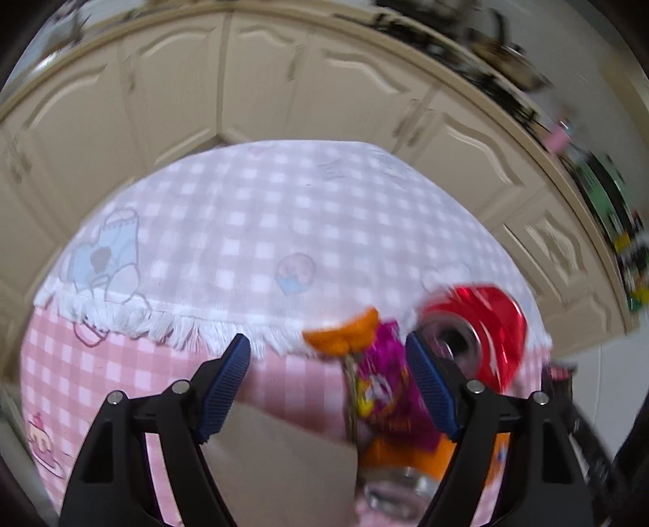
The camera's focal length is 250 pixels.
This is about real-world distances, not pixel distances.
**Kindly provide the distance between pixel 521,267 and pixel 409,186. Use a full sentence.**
Between pixel 521,267 and pixel 409,186, the distance is 72.3 centimetres.

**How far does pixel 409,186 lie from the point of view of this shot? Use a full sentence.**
The picture puts pixel 409,186 at a depth of 24.5 centimetres.

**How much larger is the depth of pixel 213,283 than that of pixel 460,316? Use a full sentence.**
The extra depth of pixel 213,283 over pixel 460,316 is 2.4 centimetres.

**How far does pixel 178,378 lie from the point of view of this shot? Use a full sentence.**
In camera coordinates, pixel 178,378 has a depth of 12.0 centimetres.

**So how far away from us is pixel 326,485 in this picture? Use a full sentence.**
From the lens, pixel 326,485 is about 9.1 centimetres away.

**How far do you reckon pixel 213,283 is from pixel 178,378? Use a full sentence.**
A string stretched from pixel 213,283 to pixel 178,378 would measure 6.6 centimetres.

